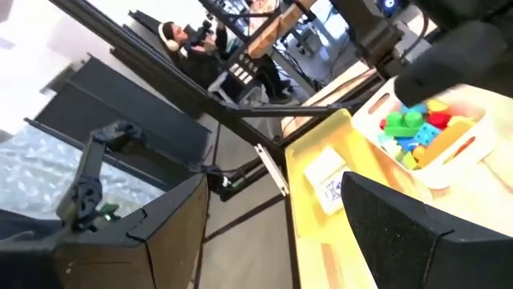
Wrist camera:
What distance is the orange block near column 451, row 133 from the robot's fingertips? ~0.387 m
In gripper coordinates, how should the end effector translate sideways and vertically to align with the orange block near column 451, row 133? right by 0.276 m and down by 0.065 m
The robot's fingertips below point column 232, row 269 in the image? no
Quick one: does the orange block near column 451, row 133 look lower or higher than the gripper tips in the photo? higher
